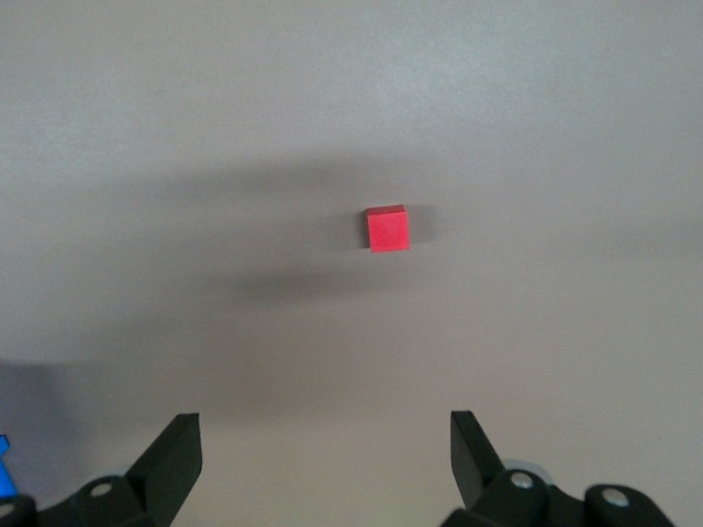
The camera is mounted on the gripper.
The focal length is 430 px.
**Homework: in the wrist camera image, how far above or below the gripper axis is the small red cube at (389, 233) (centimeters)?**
up 6.3

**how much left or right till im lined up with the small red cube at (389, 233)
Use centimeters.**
right 4.5

